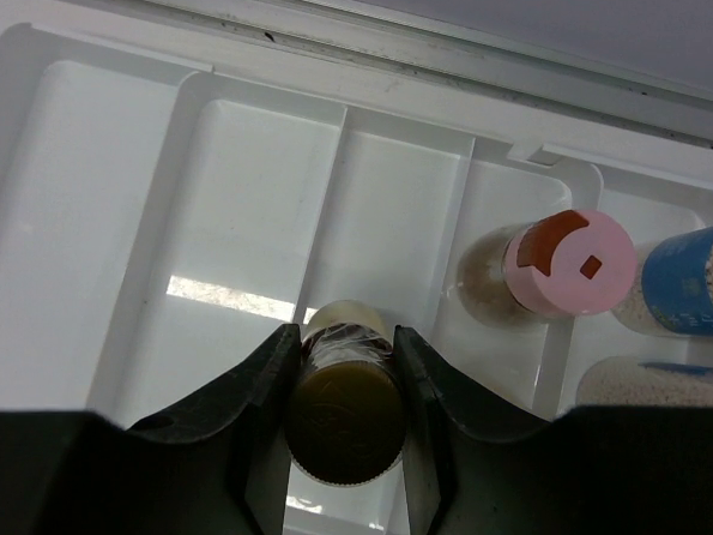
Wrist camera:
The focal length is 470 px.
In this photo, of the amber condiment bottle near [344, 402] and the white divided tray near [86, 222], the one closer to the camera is the amber condiment bottle.
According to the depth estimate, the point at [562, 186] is 31.6 cm from the camera.
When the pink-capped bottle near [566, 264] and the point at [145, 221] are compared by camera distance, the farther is the point at [145, 221].
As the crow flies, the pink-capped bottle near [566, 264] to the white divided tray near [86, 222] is 29.0 cm.
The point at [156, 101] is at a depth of 31.8 cm.
